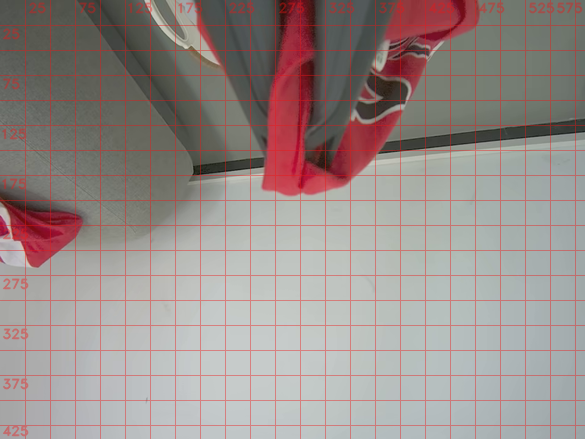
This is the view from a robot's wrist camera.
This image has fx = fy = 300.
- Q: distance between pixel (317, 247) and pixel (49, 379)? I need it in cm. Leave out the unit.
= 64.6
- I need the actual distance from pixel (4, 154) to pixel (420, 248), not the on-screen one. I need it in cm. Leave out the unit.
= 69.8
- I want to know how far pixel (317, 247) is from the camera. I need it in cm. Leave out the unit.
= 63.8
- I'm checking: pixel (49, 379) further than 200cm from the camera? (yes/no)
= No.
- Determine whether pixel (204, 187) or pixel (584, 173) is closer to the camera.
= pixel (584, 173)
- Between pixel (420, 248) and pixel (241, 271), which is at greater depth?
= pixel (241, 271)
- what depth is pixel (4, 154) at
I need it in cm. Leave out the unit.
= 43.2
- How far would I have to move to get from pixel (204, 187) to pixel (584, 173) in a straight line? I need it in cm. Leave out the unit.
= 89.3
